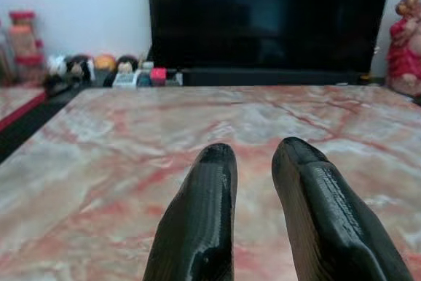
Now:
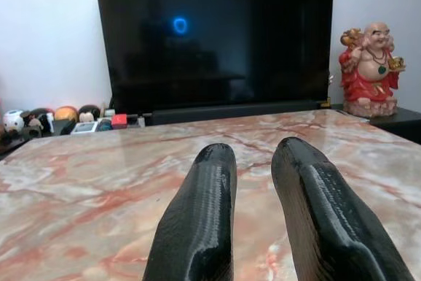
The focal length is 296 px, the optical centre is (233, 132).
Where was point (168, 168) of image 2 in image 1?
[224, 135]
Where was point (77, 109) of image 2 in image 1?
[116, 58]
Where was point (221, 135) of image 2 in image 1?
[271, 104]
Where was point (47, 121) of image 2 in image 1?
[88, 69]
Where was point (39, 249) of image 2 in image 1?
[121, 204]
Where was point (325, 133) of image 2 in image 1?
[378, 114]
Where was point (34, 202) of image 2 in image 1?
[104, 156]
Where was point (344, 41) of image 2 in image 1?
[399, 11]
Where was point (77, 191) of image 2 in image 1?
[141, 149]
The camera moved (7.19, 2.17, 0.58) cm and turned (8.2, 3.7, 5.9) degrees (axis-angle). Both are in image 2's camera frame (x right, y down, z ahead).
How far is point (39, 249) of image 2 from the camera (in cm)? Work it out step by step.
Match in image 1: (121, 204)
Lens distortion: small
With the camera's turn undone = (121, 204) rotated by (-8.2, -3.7, -5.9) degrees = (103, 267)
Disparity in x = 103 - 39 = 64 px
Pixels from centre = 103 - 233 = -130 px
Depth = (focal length * move right - pixels from centre * move ahead) / disparity = (296 * 7.19 - (-130) * 0.58) / 64 = (2128.24 - (-75.4)) / 64 = 2203.64 / 64 = 34.4 cm
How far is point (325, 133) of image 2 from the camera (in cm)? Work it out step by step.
Match in image 1: (378, 114)
Lens distortion: small
With the camera's turn undone = (378, 114) rotated by (-8.2, -3.7, -5.9) degrees = (354, 143)
Disparity in x = 354 - 325 = 29 px
Pixels from centre = 354 - 233 = 121 px
Depth = (focal length * move right - pixels from centre * move ahead) / disparity = (296 * 7.19 - 121 * 0.58) / 29 = (2128.24 - 70.18) / 29 = 2058.06 / 29 = 71.0 cm
